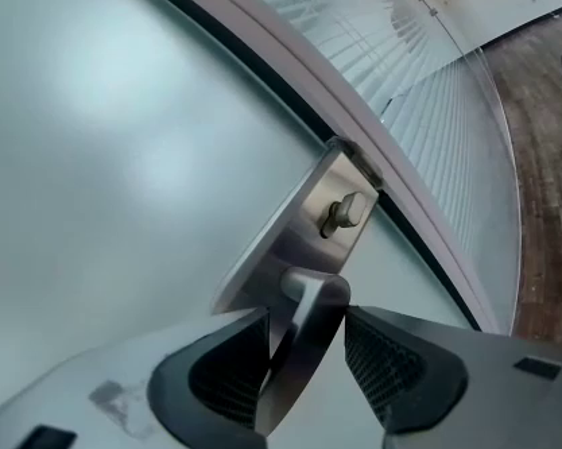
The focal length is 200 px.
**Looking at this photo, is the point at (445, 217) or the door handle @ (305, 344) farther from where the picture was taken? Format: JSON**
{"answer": "point at (445, 217)"}

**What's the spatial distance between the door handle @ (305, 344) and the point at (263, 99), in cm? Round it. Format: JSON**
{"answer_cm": 18}

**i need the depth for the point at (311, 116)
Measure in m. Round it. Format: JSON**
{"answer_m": 0.16}

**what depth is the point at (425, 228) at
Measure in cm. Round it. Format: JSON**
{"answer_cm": 20}

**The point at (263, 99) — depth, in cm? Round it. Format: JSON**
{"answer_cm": 15}

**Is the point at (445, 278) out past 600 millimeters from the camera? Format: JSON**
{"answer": false}

